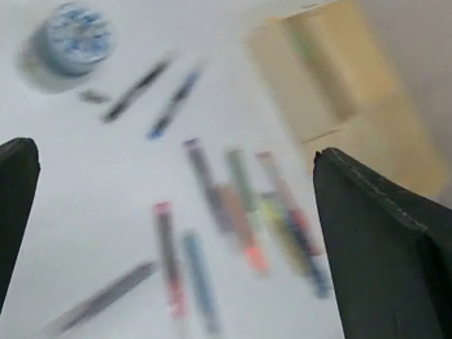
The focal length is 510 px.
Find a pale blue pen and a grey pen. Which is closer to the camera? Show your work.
Pale blue pen: pixel (203, 294), depth ≈ 52.5 cm
Grey pen: pixel (122, 286), depth ≈ 47.2 cm
Compare the depths: 47.2 < 52.5
Answer: grey pen
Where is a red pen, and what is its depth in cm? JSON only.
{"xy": [163, 214], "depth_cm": 53.1}
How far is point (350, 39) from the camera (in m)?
0.853
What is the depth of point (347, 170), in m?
0.119
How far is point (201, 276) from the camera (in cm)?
53.2
